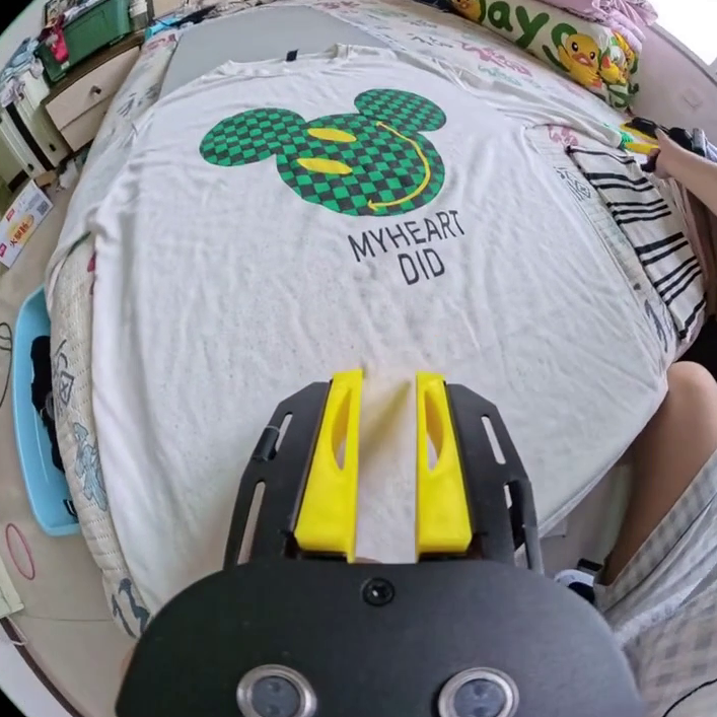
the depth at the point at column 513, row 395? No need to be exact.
Close to 0.19 metres.
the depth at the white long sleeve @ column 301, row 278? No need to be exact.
Close to 0.20 metres.
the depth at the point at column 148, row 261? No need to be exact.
Close to 0.20 metres.
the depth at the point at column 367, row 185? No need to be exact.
Close to 0.23 metres.
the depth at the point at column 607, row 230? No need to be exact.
Close to 0.28 metres.
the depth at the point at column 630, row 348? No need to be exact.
Close to 0.21 metres.
